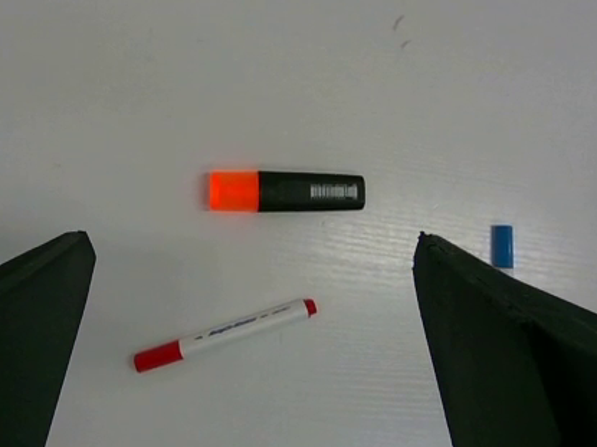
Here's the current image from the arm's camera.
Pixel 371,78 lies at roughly 398mm from the camera.
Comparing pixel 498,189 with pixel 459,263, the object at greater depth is pixel 498,189.
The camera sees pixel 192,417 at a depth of 371mm.
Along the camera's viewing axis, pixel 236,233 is 380mm out.
